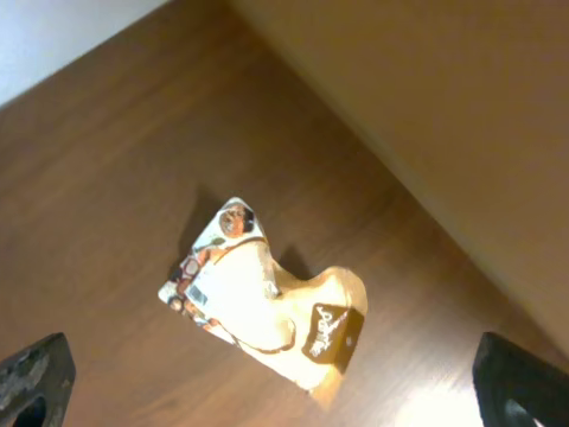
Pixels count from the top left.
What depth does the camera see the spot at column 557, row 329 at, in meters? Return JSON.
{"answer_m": 0.445}
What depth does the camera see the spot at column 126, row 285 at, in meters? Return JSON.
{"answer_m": 0.441}
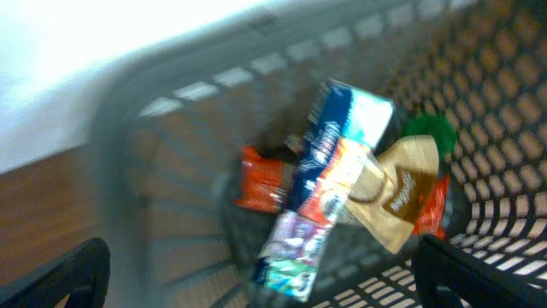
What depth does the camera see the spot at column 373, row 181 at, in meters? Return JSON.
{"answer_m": 0.356}
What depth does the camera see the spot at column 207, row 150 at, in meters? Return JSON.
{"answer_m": 0.354}
